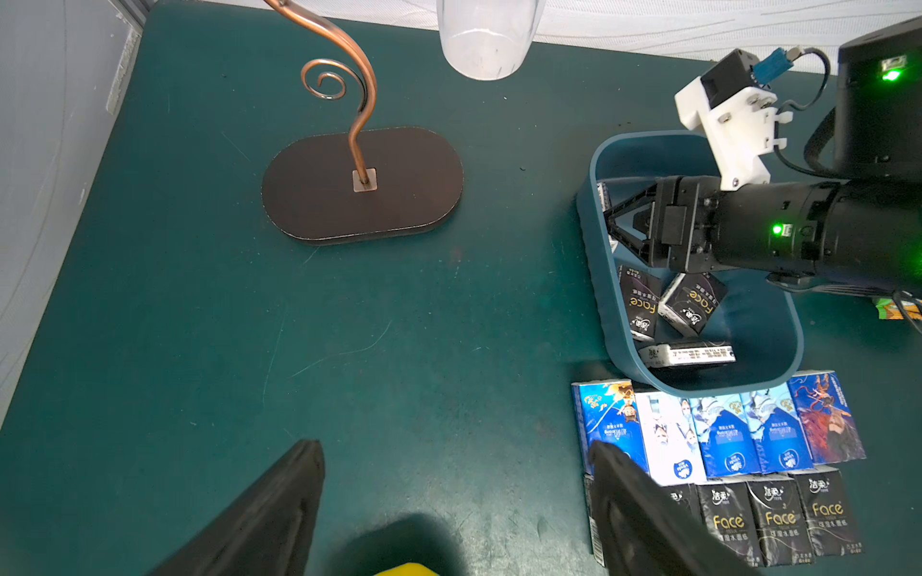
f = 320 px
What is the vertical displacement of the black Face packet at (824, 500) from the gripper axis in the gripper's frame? 210 mm down
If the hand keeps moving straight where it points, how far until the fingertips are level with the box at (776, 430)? ~144 mm
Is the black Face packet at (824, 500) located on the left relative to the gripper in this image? no
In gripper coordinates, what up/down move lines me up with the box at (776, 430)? 163 mm down
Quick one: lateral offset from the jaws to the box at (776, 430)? 296 mm to the right
